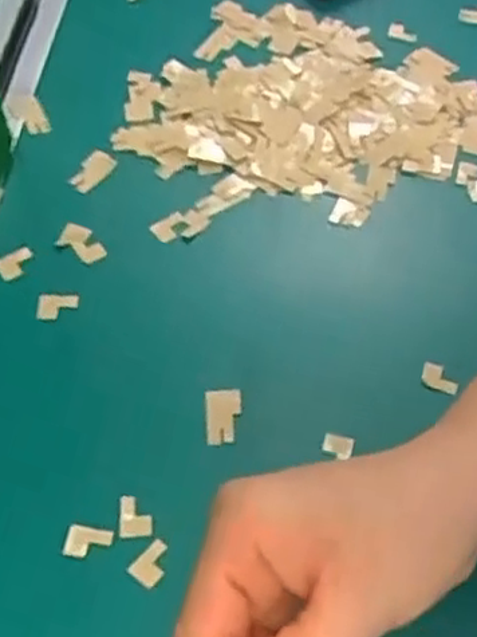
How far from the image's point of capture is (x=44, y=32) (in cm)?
54.0

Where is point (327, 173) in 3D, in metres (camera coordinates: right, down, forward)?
(0.049, -0.078, 0.474)

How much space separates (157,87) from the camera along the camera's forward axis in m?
0.511

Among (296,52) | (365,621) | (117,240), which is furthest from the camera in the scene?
(296,52)

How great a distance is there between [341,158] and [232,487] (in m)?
0.283

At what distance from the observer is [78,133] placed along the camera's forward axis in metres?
0.501

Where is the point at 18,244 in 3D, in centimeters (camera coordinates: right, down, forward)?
(-11.0, -3.6, 44.4)

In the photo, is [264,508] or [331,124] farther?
[331,124]

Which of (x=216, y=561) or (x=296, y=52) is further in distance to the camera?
(x=296, y=52)

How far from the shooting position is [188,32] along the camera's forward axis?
54.7 cm

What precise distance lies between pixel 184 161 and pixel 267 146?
4.6cm

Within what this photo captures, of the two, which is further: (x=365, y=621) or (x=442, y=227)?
(x=442, y=227)

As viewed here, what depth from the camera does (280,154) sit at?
0.476 metres

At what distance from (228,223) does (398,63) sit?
160 millimetres

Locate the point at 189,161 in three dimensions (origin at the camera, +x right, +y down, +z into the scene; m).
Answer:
(-0.026, -0.084, 0.479)

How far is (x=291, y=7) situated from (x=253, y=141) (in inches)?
4.74

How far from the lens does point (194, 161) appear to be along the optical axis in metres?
0.480

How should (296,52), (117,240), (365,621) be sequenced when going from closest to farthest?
(365,621) → (117,240) → (296,52)

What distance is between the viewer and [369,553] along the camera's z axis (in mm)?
229

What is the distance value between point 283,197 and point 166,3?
0.176m

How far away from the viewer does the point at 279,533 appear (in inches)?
8.97

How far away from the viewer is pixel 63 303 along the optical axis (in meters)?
0.427

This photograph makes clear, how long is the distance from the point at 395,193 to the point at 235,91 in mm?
112
